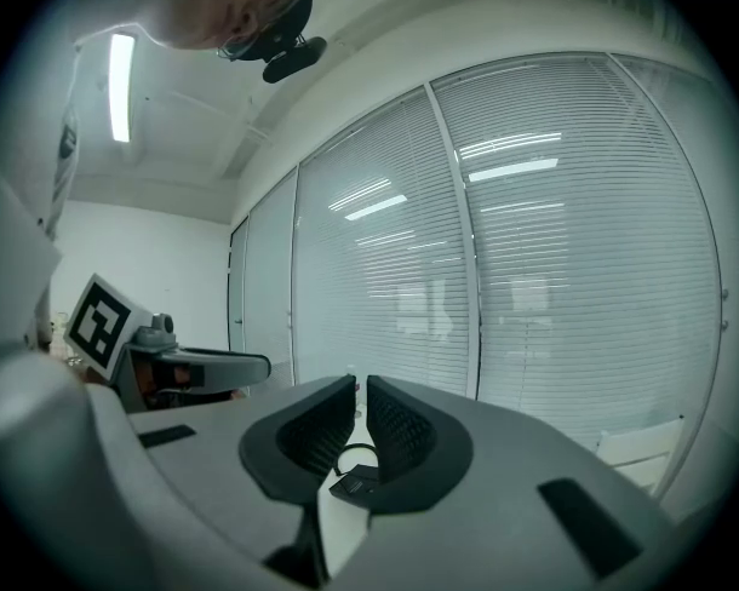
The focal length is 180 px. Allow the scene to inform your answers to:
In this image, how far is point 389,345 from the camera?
0.771m

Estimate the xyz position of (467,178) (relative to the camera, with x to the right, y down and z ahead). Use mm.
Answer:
(363, -432, 561)

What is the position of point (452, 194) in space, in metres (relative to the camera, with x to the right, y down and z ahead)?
(0.317, -0.384, 0.608)

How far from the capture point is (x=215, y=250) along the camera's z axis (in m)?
2.280

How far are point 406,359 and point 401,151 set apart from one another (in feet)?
3.111

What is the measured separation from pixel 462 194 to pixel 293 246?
1.090 metres

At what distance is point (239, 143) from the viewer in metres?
1.737

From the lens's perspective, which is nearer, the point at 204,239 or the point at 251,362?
the point at 251,362

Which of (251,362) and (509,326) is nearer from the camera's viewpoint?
(251,362)

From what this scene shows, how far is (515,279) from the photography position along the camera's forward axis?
487 mm

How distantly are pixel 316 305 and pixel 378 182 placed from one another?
752 mm

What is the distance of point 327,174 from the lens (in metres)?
1.041

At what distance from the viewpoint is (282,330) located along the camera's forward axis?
1.253m

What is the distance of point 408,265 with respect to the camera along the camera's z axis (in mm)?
723

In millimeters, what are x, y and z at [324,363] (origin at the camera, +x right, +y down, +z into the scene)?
(-262, 397, 1007)

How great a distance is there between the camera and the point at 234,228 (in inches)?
89.41

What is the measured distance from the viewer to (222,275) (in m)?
2.370

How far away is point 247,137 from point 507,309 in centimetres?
296.5

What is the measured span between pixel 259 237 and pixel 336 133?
1.208 metres

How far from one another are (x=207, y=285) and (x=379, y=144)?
290.2 centimetres

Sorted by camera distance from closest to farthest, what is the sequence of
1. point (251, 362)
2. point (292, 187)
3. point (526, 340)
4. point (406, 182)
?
point (251, 362)
point (526, 340)
point (406, 182)
point (292, 187)

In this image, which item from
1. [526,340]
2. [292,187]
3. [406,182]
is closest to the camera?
[526,340]

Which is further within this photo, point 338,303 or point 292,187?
point 292,187
